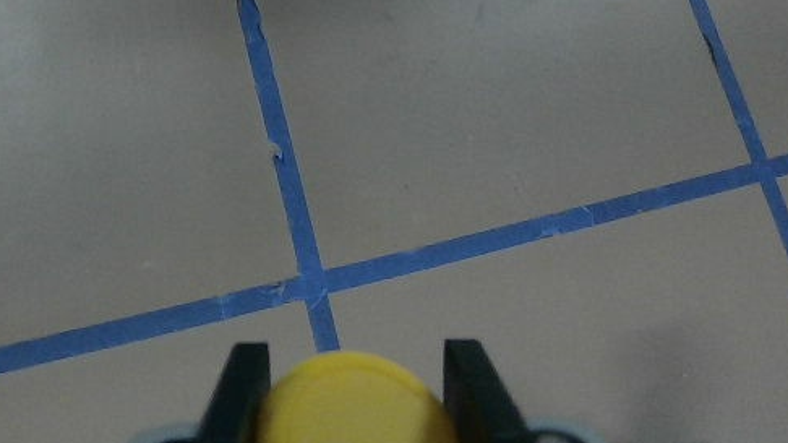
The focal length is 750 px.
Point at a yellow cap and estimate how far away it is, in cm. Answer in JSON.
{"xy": [352, 432], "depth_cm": 12.9}
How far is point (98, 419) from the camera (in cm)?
29.0
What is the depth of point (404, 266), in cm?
33.0
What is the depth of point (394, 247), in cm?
33.1
